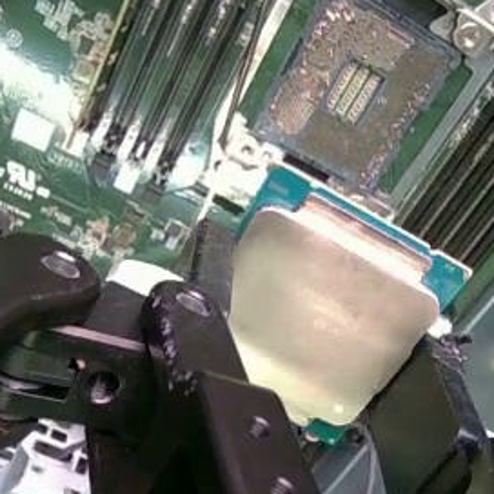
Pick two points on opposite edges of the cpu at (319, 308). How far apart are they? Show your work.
Real span ≈ 4.1 cm
Opposite edges: (234, 259), (407, 358)
Apparent span = √((407 - 234)² + (358 - 259)²) = 199 px
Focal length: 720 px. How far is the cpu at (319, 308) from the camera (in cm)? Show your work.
Distance from the camera = focal length · real span / apparent span = 720 · 4.1 / 199 = 14.8 cm
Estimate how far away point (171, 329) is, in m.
0.101
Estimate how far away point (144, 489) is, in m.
0.094
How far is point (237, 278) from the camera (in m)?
0.140
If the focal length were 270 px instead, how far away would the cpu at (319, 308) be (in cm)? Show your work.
Distance from the camera = focal length · real span / apparent span = 270 · 4.1 / 199 = 5.6 cm
